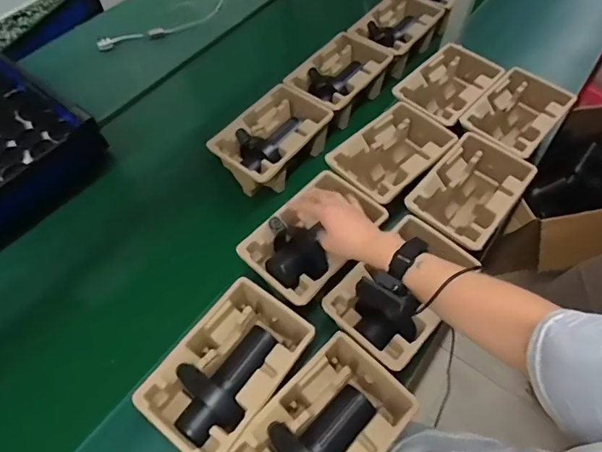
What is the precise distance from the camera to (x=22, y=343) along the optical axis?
72.9 centimetres

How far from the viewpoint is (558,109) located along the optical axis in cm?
81.4

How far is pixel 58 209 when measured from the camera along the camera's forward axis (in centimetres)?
84.5

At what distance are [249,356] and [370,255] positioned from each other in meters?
0.237

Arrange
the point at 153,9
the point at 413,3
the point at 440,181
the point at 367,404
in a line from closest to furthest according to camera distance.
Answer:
the point at 367,404
the point at 440,181
the point at 413,3
the point at 153,9

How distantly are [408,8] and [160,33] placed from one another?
63.0 centimetres

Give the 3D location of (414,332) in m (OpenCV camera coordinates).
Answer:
(0.169, 0.160, 0.627)

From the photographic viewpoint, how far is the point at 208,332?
0.615m

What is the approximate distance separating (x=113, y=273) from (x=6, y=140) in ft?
1.227

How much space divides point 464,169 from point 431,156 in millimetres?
71

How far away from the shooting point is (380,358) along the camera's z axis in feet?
1.911

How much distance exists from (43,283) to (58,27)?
85.5 cm

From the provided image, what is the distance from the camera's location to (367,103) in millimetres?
1014

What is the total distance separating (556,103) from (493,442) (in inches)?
25.33

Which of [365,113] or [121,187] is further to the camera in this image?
[365,113]

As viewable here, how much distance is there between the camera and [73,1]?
1.246 metres

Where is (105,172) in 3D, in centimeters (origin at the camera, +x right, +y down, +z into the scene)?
(-41.4, -11.4, 88.6)

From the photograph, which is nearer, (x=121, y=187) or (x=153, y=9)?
(x=121, y=187)

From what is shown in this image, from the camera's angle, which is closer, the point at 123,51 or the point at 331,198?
the point at 331,198

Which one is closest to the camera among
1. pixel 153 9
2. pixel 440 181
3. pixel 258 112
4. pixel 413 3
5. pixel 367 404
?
pixel 367 404

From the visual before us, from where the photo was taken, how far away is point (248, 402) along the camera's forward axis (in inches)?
22.01

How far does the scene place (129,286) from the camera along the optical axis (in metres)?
0.877

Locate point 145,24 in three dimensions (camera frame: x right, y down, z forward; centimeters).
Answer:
(-40.4, -52.5, 109.1)
